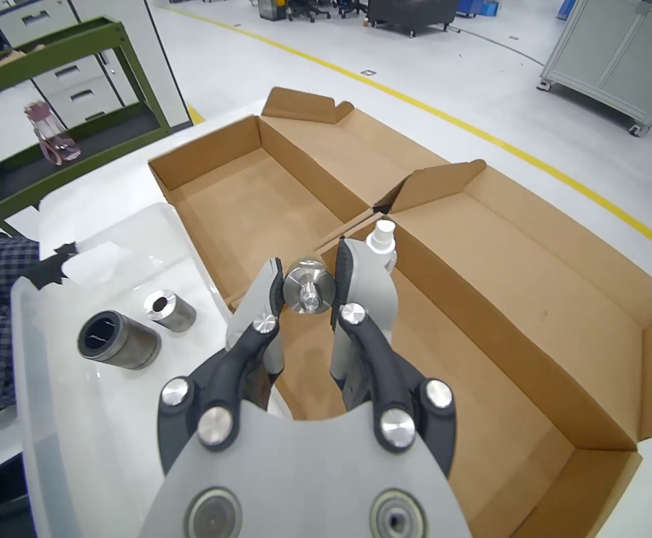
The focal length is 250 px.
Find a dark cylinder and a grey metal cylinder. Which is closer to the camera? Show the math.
Dark cylinder: pixel (117, 340), depth: about 24.3 cm
Grey metal cylinder: pixel (170, 310), depth: about 27.6 cm
Comparison: 24.3 < 27.6
Closer: dark cylinder
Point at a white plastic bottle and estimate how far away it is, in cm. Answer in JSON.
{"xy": [383, 243], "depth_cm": 20.8}
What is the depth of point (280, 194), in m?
0.426
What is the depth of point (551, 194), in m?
1.241
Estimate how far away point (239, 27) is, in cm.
322.1
